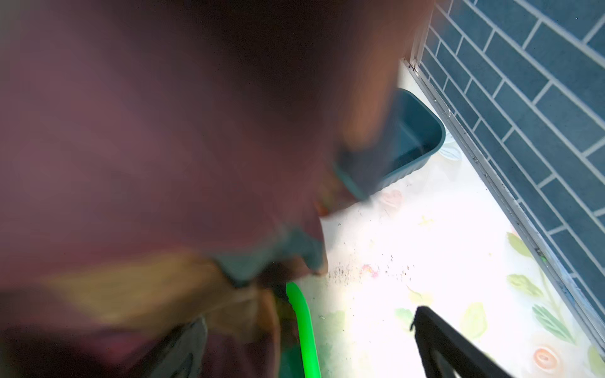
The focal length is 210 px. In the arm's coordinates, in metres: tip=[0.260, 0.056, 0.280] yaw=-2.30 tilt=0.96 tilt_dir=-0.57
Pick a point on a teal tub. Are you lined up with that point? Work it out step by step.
Teal tub: pixel (415, 141)
Spot straight below the gripper: (346, 316)
Gap right in the image: about 0.163 m
Gap up in the image: about 0.297 m
Image right, in the arm's axes = (cos(yaw), sin(yaw)) = (cos(-2.30), sin(-2.30)) = (-0.666, -0.746)
Image up, in the arm's axes = (-sin(yaw), cos(yaw)) = (0.746, -0.666)
Move = gap right * image right + gap up * image up = 0.163 * (-0.666, -0.746) + 0.297 * (0.746, -0.666) = (0.113, -0.319) m
Goal = tip + move = (0.260, 0.056) + (0.113, -0.319) = (0.373, -0.263) m
Distance to move = sqrt(0.113^2 + (-0.319)^2) = 0.338 m
Lined up (within 0.02 m)? 0.338 >= 0.02, so no
